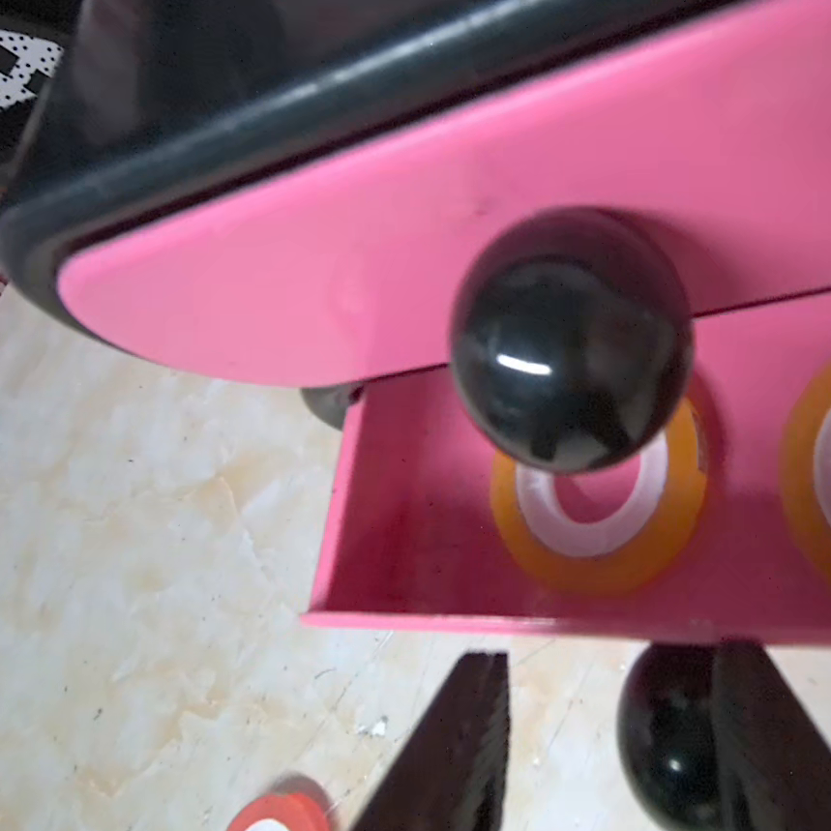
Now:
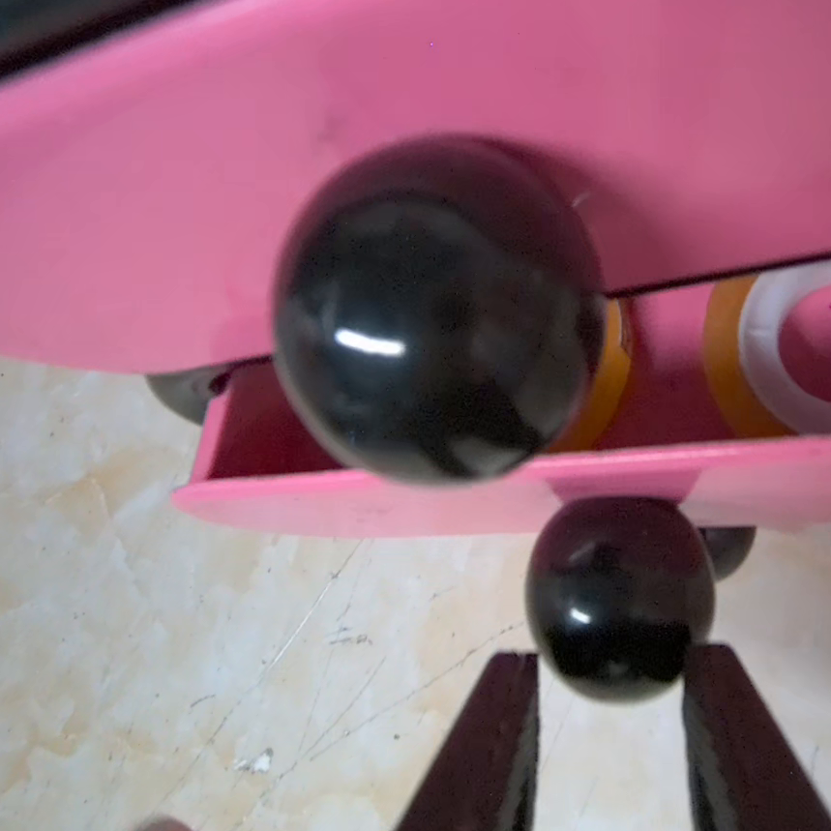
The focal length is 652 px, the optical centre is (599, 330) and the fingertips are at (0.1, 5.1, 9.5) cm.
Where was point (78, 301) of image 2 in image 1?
[275, 344]
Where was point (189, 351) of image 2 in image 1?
[346, 369]
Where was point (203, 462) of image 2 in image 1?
[343, 466]
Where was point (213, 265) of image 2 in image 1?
[380, 305]
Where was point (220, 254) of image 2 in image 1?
[387, 297]
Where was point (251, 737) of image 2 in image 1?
[368, 706]
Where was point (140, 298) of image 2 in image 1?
[322, 340]
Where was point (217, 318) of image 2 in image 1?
[367, 343]
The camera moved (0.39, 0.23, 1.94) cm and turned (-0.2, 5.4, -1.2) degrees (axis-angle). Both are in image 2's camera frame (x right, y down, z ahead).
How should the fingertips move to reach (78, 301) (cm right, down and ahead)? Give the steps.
Same point in image 1: (275, 344)
Lens distortion: small
Corrected for the turn = (275, 344) rotated by (0.2, -5.4, 1.2) degrees = (194, 335)
Shift in x = 194 - 78 = 116 px
Pixels from centre = 194 - 599 = -405 px
Depth = (focal length · move right - pixels from centre · move ahead) / shift = (652 · 0.39 - (-405) · 1.94) / 116 = (254.28 - (-785.7)) / 116 = 1039.98 / 116 = 9.0 cm
Right of the camera = (x - centre x) · depth / focal length = (78 - 599) · 9.0 / 652 = -7.2 cm
Down from the camera = (y - centre y) · depth / focal length = (301 - 330) · 9.0 / 652 = -0.4 cm
From the fingertips = (right, down, depth) - fingertips = (-7.2, -0.4, 9.0) - (0.1, 5.1, 9.5) = (-7.3, -5.5, -0.5) cm
Would closing now pinch that exact spot? no
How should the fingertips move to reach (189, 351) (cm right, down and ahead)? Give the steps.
Same point in image 1: (346, 369)
Lens distortion: small
Corrected for the turn = (346, 369) rotated by (0.2, -5.4, 1.2) degrees = (272, 362)
Shift in x = 272 - 189 = 83 px
Pixels from centre = 272 - 599 = -327 px
Depth = (focal length · move right - pixels from centre · move ahead) / shift = (652 · 0.39 - (-327) · 1.94) / 83 = (254.28 - (-634.38)) / 83 = 888.66 / 83 = 10.7 cm
Right of the camera = (x - centre x) · depth / focal length = (189 - 599) · 10.7 / 652 = -6.7 cm
Down from the camera = (y - centre y) · depth / focal length = (351 - 330) · 10.7 / 652 = 0.3 cm
From the fingertips = (right, down, depth) - fingertips = (-6.7, 0.3, 10.7) - (0.1, 5.1, 9.5) = (-6.8, -4.8, 1.2) cm
Would closing now pinch that exact spot? no
